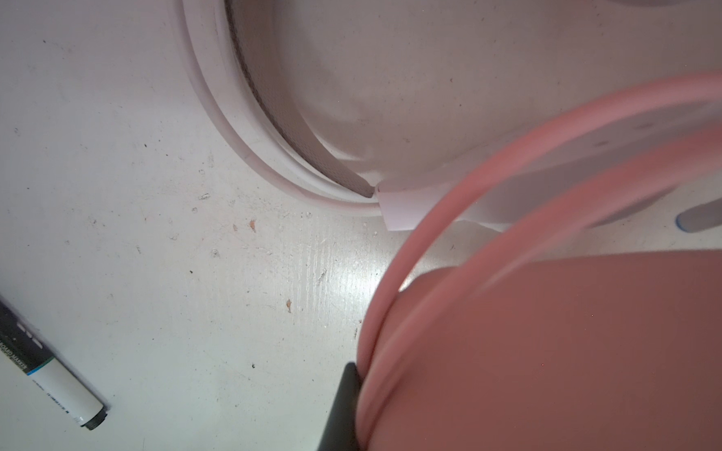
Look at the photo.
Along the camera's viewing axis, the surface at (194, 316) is 21.2 centimeters out.
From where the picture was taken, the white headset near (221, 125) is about 16.9 centimeters away.
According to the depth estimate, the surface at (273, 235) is 19.2 centimeters from the camera.
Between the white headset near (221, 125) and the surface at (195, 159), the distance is 2.8 centimeters.
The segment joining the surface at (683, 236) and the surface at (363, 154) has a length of 23.5 centimeters.
